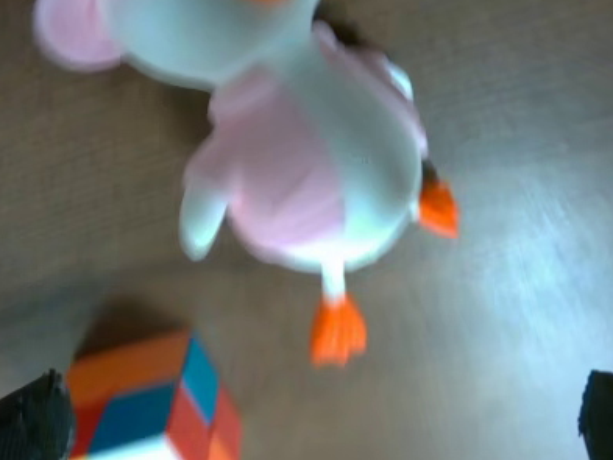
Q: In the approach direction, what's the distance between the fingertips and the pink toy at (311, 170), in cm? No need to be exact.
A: about 3 cm
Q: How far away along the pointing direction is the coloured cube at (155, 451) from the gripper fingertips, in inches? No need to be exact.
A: about 1 in
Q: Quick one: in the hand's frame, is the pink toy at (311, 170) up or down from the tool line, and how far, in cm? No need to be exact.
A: 4 cm up
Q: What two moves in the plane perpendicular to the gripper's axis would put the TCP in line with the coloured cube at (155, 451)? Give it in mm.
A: 44 mm left / 45 mm down
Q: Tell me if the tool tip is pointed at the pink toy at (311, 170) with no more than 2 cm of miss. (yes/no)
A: no
